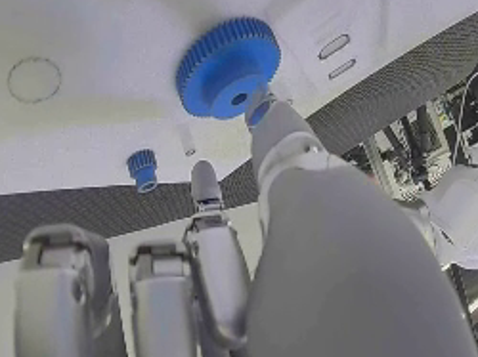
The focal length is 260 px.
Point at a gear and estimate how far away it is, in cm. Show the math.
Position in the image: (230, 69)
Endpoints: (186, 110), (269, 27)
Apparent size = √((269 - 186)² + (110 - 27)²) = 117 px
Real size ≈ 5.9 cm
Depth = focal length · real size / apparent size = 260 · 5.9 / 117 = 13.1 cm
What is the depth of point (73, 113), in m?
0.107
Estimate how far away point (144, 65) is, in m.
0.111
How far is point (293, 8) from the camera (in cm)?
12.1
